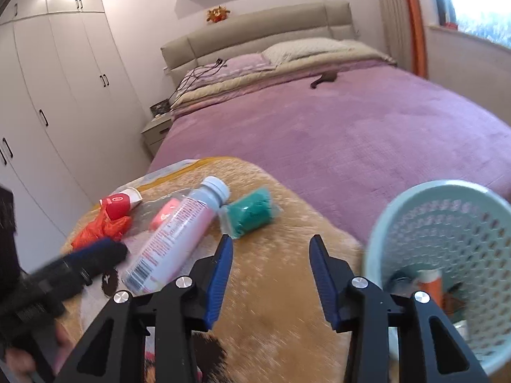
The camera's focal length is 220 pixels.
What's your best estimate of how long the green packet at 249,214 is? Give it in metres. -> 0.068
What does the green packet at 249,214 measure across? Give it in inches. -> 1.5
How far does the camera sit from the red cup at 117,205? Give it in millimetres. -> 292
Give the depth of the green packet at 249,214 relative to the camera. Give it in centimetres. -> 22.7
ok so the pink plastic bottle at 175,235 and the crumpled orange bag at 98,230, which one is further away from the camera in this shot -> crumpled orange bag
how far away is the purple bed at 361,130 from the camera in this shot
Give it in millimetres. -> 711
